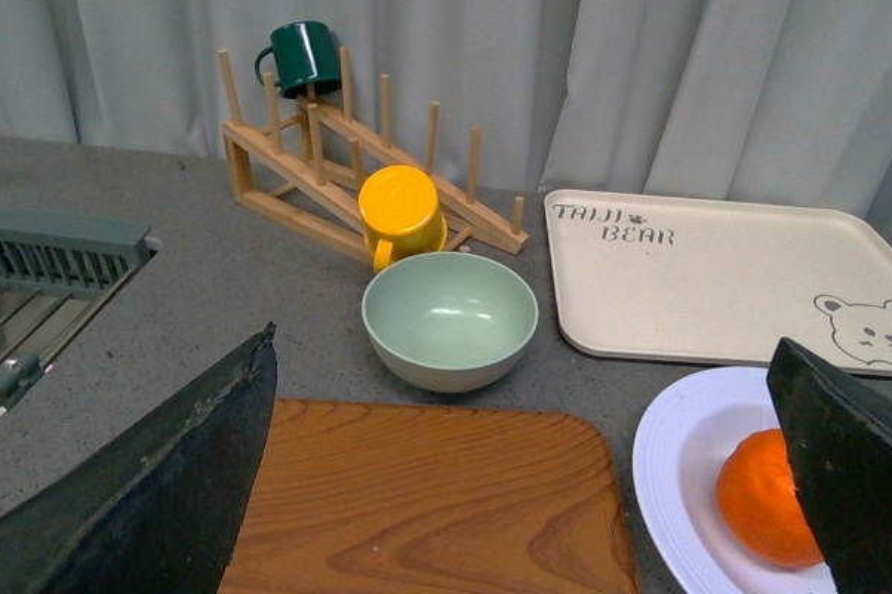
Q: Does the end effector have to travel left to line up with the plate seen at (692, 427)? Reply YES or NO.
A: NO
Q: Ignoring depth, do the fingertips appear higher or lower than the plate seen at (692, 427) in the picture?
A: In the picture, the fingertips appear higher than the plate seen at (692, 427).
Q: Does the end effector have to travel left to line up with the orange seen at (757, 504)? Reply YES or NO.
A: NO
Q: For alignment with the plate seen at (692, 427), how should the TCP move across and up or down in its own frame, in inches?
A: To center the plate seen at (692, 427) on the tool axis, the gripper moves 6.0 inches to the right and 9.9 inches down.
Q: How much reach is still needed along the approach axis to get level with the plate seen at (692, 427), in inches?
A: Counting only the direction the gripper points, the plate seen at (692, 427) is ahead of the jaw tips by 8.6 inches.
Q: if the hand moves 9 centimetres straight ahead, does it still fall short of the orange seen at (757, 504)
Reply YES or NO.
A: YES
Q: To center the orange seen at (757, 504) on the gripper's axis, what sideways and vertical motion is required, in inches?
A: The in-plane displacement from the gripper axis to the orange seen at (757, 504) amounts to 6.4 inches to the right and 9.3 inches down.
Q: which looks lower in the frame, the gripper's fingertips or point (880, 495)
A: In the frame, point (880, 495) appears lower than the gripper's fingertips.
